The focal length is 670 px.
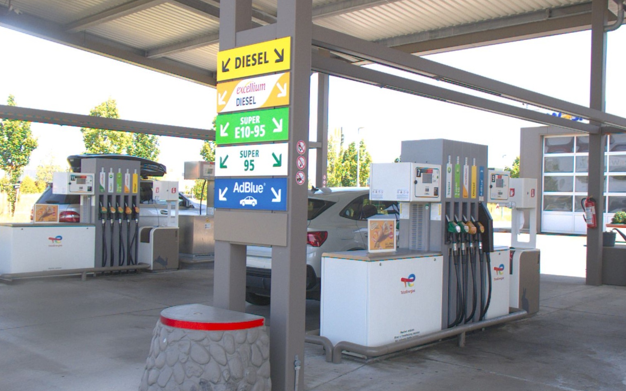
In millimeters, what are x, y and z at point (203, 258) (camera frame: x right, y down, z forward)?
(-2184, 1189, 13324)

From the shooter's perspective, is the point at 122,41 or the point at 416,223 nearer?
the point at 416,223

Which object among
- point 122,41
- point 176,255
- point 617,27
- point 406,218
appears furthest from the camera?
point 122,41

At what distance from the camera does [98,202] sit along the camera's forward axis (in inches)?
456

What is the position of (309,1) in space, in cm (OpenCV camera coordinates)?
(-3, -138, 501)

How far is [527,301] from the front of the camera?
9204 millimetres

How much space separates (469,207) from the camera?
7118 millimetres

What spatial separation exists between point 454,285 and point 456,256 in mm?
294

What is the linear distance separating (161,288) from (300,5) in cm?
644

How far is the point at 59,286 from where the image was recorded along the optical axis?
410 inches

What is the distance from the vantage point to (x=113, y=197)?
464 inches

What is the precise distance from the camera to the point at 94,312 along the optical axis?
8383mm

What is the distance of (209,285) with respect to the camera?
10.9 metres

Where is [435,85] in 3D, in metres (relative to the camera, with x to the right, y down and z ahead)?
(1.37, -1.18, 7.58)

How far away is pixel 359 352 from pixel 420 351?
0.73m

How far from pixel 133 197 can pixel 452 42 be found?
7647mm

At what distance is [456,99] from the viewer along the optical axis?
7.91m

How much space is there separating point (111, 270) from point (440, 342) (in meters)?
6.86

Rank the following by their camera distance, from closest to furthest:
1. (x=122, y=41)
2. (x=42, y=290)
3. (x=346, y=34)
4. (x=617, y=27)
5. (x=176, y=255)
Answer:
(x=346, y=34), (x=42, y=290), (x=617, y=27), (x=176, y=255), (x=122, y=41)

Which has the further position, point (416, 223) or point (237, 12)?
point (416, 223)

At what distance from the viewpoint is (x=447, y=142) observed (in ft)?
22.5

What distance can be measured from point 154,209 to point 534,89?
887 cm

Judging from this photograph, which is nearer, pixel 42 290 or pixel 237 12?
pixel 237 12
